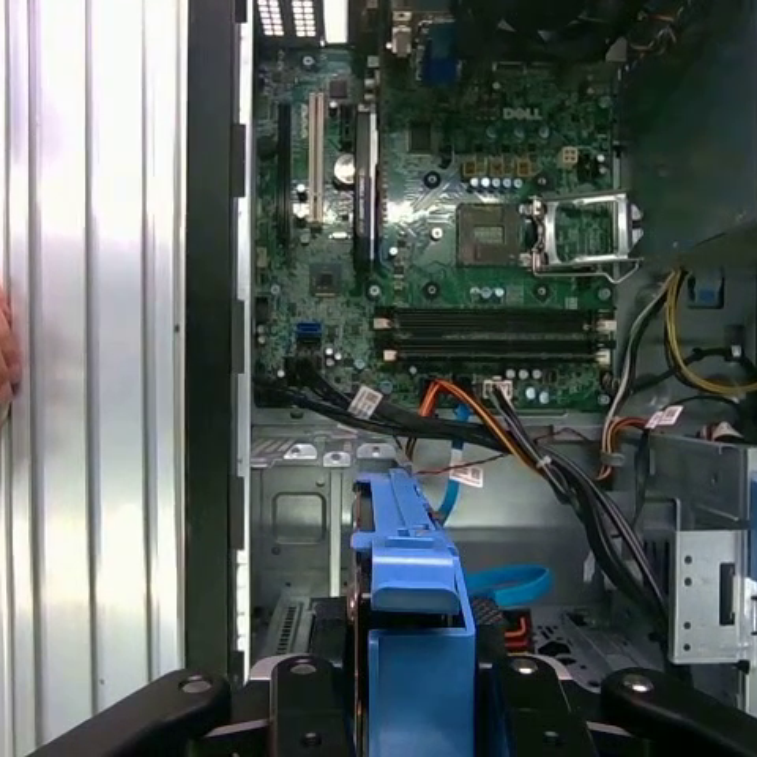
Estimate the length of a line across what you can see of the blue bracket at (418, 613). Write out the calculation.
Actual size ≈ 2.1 cm
Edges: (371, 617), (470, 609)
Size in the image = √((470 − 371)² + (617 − 609)²) = 99 px
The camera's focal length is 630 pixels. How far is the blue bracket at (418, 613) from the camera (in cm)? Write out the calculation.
Distance = focal length × actual size ÷ size in the image = 630 × 2.1 ÷ 99 = 13.4 cm
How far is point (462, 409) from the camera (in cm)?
38.7
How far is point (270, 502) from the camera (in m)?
0.435
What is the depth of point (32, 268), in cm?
43.7
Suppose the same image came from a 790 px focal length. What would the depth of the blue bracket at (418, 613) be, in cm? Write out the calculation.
Distance = focal length × actual size ÷ size in the image = 790 × 2.1 ÷ 99 = 16.8 cm
